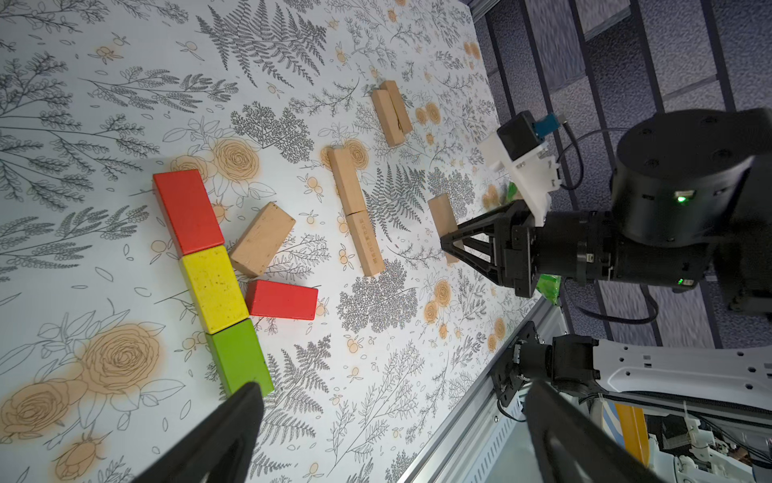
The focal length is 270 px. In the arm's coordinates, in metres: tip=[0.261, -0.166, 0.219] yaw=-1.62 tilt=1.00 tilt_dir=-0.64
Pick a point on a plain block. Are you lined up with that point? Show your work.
Plain block: at (262, 239)
Going straight down, the gripper lands at: (251, 358)
Gap right in the image ≈ -0.005 m (as if seen from straight overhead; perspective puts the point's pixel right of the landing spot)
Gap up in the image ≈ 0.092 m
Image right, in the arm's axes = (cos(yaw), sin(yaw)) = (cos(-1.62), sin(-1.62)) = (-0.049, -0.999)
Image up, in the arm's axes = (-sin(yaw), cos(yaw)) = (0.999, -0.049)
Move = gap right · image right + gap up · image up = -0.005 · (-0.049, -0.999) + 0.092 · (0.999, -0.049) = (0.092, 0.000) m
New position = tip + move = (0.261, -0.166) + (0.092, 0.000) = (0.353, -0.166) m
Distance to move = √(0.092² + 0.000²) = 0.092 m
Lined up (within 0.02 m)? 0.092 ≥ 0.02, so no
